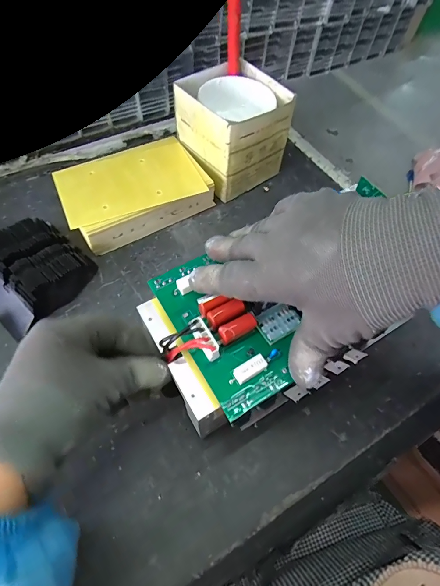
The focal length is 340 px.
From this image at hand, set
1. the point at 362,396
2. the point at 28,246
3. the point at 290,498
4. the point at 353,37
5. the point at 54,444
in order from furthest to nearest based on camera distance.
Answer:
the point at 353,37 → the point at 28,246 → the point at 362,396 → the point at 290,498 → the point at 54,444

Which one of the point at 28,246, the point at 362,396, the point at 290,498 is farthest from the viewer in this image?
the point at 28,246

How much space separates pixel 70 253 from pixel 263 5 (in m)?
0.493

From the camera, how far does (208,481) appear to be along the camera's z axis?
0.937ft

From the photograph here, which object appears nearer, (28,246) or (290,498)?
(290,498)

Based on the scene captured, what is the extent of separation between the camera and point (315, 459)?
0.299 m

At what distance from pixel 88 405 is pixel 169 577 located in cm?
15.5

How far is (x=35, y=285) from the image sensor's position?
34.2cm

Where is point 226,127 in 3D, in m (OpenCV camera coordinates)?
(0.007, -0.182, 0.376)

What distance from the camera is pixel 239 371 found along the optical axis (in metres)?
0.232

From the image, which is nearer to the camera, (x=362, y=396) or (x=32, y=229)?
(x=362, y=396)

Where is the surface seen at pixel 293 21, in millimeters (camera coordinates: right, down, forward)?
(126, -465, 584)

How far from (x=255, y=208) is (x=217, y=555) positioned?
37.9cm

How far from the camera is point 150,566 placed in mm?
254

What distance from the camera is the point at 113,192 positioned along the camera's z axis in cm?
40.1

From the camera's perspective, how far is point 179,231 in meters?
0.435

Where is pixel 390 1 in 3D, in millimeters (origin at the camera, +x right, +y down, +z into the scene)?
(329, -563, 657)

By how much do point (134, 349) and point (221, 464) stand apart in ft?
0.426

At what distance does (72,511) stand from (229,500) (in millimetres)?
123

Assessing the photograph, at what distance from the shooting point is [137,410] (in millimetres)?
314

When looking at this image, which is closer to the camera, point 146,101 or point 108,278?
point 108,278

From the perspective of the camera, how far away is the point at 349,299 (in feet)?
0.596
